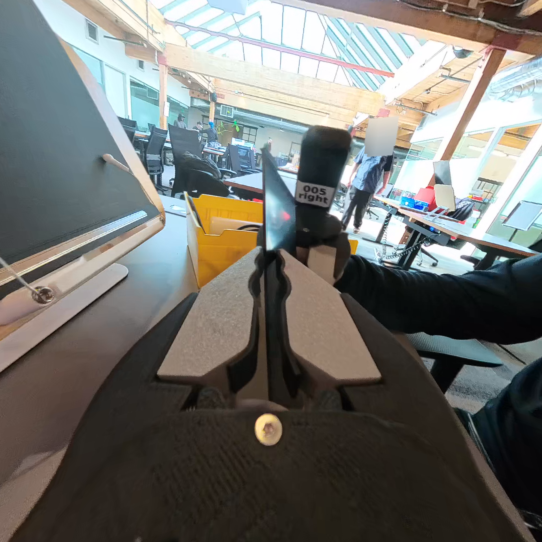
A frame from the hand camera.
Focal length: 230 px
Input: Which is farther away in this picture, the table near (152, 281) or the thin black sheet near (277, 211)?
Output: The table
Input: Estimate how far from the lens the spot at (510, 209) is. In mm, please.
Output: 3905 mm
Input: Determine whether the spot at (286, 242) or the spot at (77, 235) is closer to the camera.
Output: The spot at (286, 242)
Input: Can you tell if the spot at (48, 136) is closer to the camera than the spot at (234, 226)?
Output: Yes
Input: How far is the thin black sheet near (277, 211) located from the table near (152, 281), in mm?
Output: 277 mm
Input: What distance is the spot at (505, 456) from the camera at, in mm?
Output: 289 mm
Input: Say how far the spot at (77, 235) is from the spot at (510, 209). In mm, please.
Output: 5756 mm
